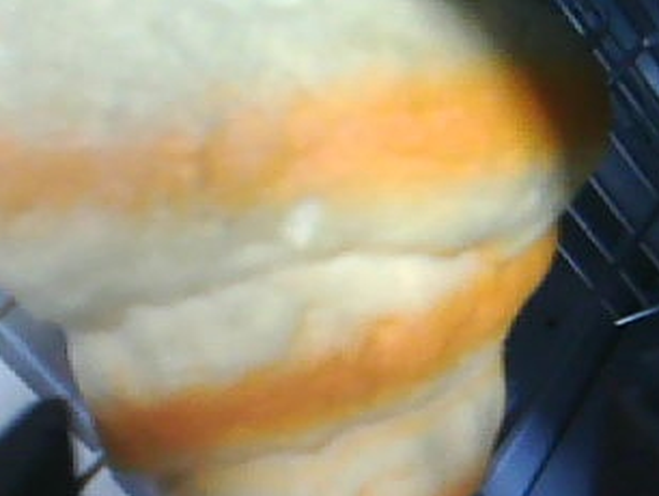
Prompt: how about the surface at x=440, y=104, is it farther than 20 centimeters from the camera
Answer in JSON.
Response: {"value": false}

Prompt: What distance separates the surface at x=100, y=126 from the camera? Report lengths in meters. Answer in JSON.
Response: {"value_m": 0.086}

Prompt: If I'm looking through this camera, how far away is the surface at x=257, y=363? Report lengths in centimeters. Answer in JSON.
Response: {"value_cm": 9.0}

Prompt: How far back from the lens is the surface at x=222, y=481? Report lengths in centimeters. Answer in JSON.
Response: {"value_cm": 9.9}

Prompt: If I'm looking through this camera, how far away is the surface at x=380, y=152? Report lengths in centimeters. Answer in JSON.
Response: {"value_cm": 11.4}

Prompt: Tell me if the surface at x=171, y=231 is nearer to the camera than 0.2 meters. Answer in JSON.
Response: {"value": true}

